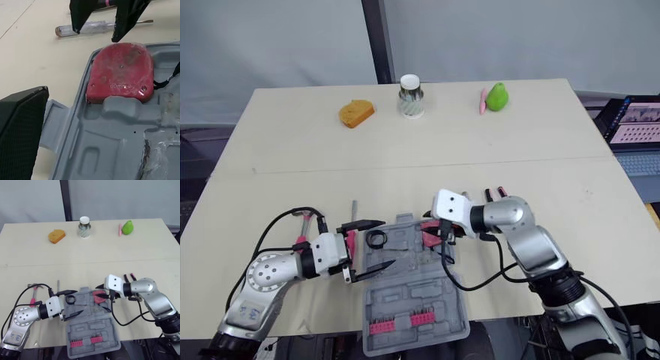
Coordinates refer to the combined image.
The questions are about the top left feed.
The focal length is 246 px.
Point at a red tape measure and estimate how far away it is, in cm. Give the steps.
Location: (121, 72)
Edge pixels: (90, 72), (153, 72)
Size in the image = 153 - 90 = 63 px
True size ≈ 5.9 cm
Depth = focal length · true size / size in the image = 246 · 5.9 / 63 = 23.0 cm
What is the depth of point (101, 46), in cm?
30.4
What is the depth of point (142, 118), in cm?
19.8
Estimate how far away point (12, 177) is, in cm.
6.9
